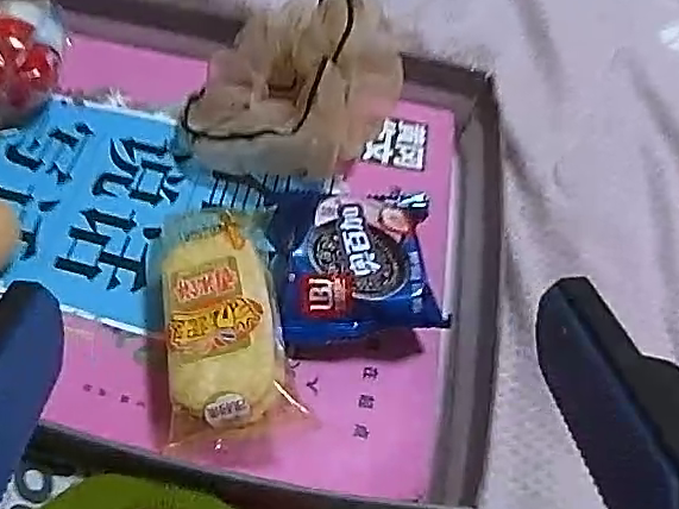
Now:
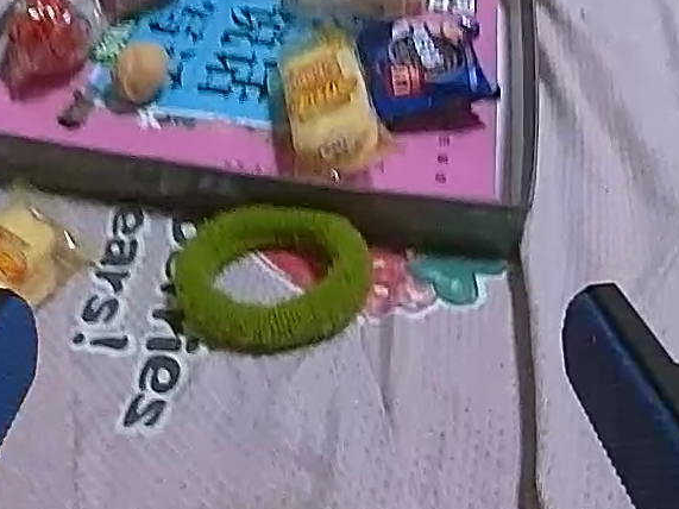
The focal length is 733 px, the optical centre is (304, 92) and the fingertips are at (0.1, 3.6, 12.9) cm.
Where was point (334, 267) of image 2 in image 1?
out of view
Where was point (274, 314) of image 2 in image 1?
out of view
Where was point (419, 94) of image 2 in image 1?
[342, 315]
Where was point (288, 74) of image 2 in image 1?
[171, 273]
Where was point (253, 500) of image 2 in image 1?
out of view
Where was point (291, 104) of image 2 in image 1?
[172, 323]
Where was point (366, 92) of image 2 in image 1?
[273, 316]
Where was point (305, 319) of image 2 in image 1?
out of view
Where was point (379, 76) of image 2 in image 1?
[292, 286]
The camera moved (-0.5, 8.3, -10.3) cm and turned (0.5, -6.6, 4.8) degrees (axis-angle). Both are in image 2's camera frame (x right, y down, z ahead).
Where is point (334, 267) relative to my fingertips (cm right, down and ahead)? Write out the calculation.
Match in image 1: out of view, so can't triangulate
Estimated depth ≈ 28.8 cm
Right of the camera = (x − centre x) × depth / focal length = (334 − 304) × 28.8 / 733 = 1.2 cm
Down from the camera = (y − centre y) × depth / focal length = (267 − 92) × 28.8 / 733 = 6.9 cm
Offset = (right, down, depth) − fingertips = (1.2, 6.9, 28.8) − (0.1, 3.6, 12.9) = (1.1, 3.3, 15.9) cm
If I closed now, would that point be between the fingertips? no
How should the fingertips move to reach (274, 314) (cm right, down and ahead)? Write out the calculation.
Match in image 1: out of view, so can't triangulate
Estimated depth ≈ 27.3 cm
Right of the camera ≈ -1.2 cm
Down from the camera ≈ 8.5 cm
Offset = (right, down, depth) − fingertips = (-1.2, 8.5, 27.3) − (0.1, 3.6, 12.9) = (-1.3, 4.9, 14.4) cm
If I closed now, would that point be between the fingertips? no
